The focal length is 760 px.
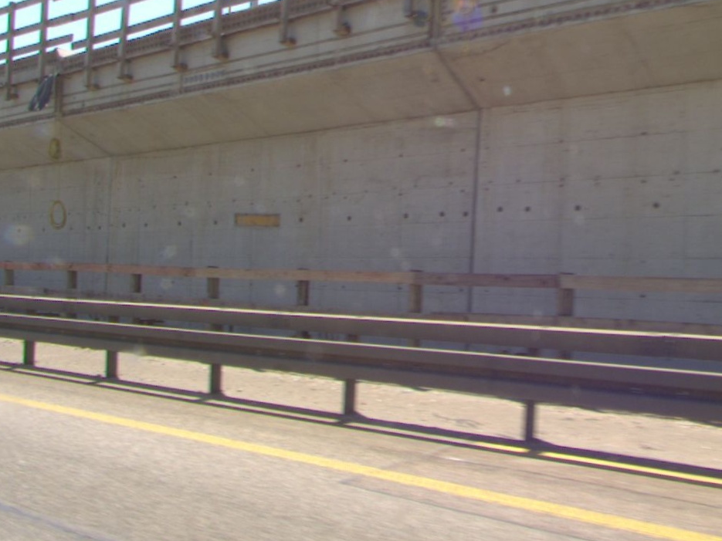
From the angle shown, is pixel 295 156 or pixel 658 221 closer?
pixel 658 221

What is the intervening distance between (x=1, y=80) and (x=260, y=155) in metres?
7.56

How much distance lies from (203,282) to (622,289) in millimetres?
9464

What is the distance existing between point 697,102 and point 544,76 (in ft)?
6.58

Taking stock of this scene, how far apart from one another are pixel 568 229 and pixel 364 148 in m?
3.97

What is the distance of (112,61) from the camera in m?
15.3

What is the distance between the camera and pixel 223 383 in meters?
9.04

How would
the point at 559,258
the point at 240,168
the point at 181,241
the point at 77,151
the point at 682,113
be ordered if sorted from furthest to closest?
the point at 77,151, the point at 181,241, the point at 240,168, the point at 559,258, the point at 682,113

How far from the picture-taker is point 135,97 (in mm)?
14818

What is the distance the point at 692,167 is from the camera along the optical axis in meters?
8.64

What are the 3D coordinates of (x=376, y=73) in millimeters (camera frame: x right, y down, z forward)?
(250, -2717, 10965)

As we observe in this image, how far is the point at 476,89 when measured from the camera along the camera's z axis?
1041cm

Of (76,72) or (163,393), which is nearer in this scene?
(163,393)

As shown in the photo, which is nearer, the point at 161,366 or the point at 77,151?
the point at 161,366

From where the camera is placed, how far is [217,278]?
1253 centimetres

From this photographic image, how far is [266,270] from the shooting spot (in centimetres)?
1405

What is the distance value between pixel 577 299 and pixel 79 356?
7.24m

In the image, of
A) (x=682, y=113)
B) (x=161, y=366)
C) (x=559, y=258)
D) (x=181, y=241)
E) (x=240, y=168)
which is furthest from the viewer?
(x=181, y=241)

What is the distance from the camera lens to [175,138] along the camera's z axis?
15.4 meters

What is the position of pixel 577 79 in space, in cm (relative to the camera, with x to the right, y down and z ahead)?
(277, -236, 935)

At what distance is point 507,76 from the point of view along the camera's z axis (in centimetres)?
986

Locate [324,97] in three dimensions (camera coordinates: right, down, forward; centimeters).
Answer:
(-52, -259, 1207)

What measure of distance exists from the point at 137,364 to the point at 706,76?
8.21 metres
